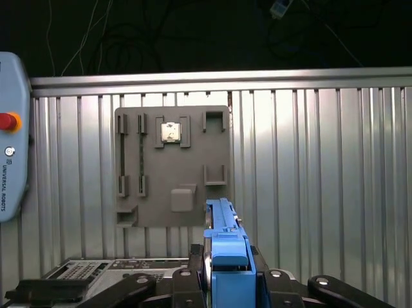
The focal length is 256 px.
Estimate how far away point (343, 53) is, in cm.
131.6
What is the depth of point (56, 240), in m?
0.472
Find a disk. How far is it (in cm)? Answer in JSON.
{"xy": [227, 254], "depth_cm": 12.0}
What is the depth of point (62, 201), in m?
0.472
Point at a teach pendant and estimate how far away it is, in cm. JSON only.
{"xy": [10, 140], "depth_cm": 43.5}
